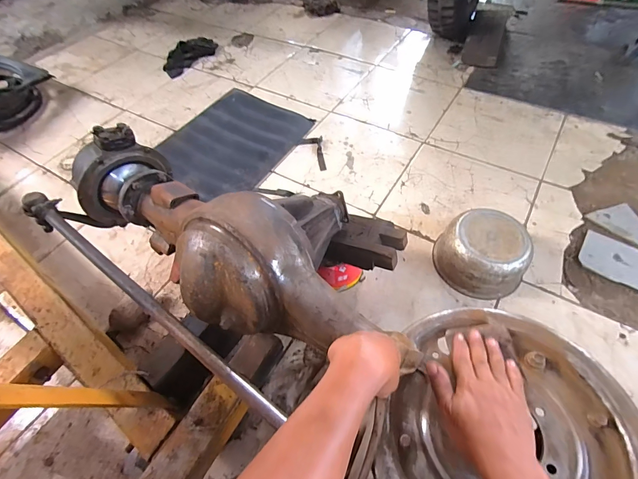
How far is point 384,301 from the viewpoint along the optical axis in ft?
2.862

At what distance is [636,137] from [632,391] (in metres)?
0.887

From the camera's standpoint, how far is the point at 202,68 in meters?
1.567

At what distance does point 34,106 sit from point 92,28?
0.834 meters

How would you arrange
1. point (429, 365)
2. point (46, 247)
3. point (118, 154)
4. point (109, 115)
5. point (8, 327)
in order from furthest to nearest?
1. point (109, 115)
2. point (46, 247)
3. point (8, 327)
4. point (118, 154)
5. point (429, 365)

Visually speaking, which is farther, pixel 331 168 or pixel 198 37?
pixel 198 37

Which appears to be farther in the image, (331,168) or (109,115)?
(109,115)

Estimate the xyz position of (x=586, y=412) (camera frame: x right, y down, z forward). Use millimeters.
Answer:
(314, 203, 386)

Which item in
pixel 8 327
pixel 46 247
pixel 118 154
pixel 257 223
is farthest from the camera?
pixel 46 247

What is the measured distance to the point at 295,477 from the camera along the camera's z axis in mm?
263

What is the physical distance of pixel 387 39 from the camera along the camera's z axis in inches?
65.66

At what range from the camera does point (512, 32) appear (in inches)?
62.16

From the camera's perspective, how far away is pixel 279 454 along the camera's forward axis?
27.4cm

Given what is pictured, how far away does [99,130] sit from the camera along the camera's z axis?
2.130 feet

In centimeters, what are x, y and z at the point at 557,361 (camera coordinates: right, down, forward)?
(30.4, 15.6, 42.2)

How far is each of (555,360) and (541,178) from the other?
844 mm

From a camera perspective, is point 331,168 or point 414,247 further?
point 331,168

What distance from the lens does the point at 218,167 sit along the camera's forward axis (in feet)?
3.780

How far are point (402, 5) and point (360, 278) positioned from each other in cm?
175.7

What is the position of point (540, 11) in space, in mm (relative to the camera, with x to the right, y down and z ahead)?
(1108, -1138, 1651)

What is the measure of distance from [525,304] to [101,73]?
1.997 metres

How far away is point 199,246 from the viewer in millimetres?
500

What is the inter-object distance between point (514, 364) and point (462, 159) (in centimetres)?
88.2
